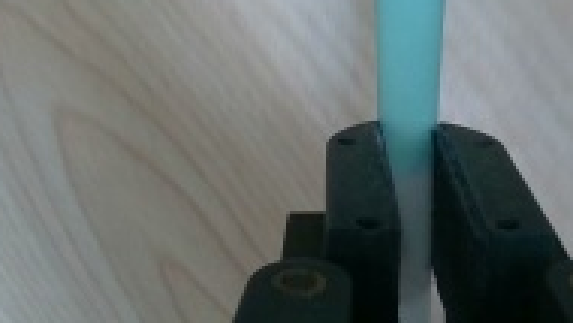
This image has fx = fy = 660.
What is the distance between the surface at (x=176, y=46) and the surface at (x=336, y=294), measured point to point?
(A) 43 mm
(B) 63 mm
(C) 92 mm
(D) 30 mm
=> C
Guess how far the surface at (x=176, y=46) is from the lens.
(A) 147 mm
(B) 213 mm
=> A
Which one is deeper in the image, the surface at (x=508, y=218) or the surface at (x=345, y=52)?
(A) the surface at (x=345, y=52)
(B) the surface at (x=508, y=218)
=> A
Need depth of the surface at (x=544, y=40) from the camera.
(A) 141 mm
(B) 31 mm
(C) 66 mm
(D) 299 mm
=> A
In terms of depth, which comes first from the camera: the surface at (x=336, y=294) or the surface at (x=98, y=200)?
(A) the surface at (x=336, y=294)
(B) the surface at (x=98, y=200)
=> A
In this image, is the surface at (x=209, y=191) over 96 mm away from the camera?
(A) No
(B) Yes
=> B
